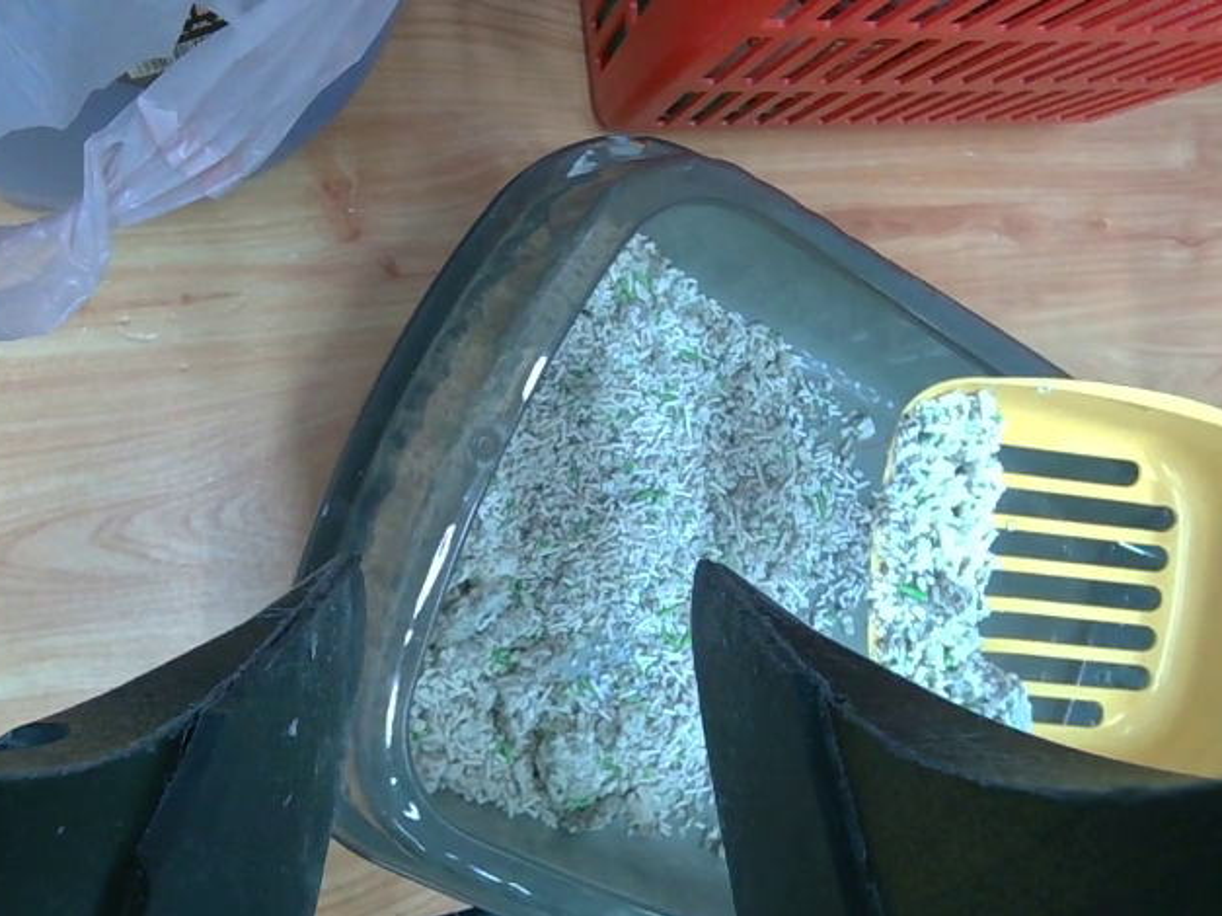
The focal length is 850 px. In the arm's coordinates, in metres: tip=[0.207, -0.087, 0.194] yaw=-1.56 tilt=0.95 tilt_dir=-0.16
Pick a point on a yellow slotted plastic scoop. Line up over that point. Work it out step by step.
Yellow slotted plastic scoop: pixel (1172, 540)
Going straight down, the gripper lands at: (460, 552)
Error right in the image ≈ 0.177 m
Error up in the image ≈ 0.004 m
Image right, in the arm's axes = (cos(yaw), sin(yaw)) = (cos(-1.56), sin(-1.56)) = (0.011, -1.000)
Image up, in the arm's axes = (-sin(yaw), cos(yaw)) = (1.000, 0.011)
Move = error right · image right + error up · image up = 0.177 · (0.011, -1.000) + 0.004 · (1.000, 0.011) = (0.006, -0.177) m
New position = tip + move = (0.207, -0.087) + (0.006, -0.177) = (0.213, -0.264) m
Distance to move = √(0.006² + (-0.177)²) = 0.177 m
Already lined up (within 0.02 m)? 0.177 ≥ 0.02, so no
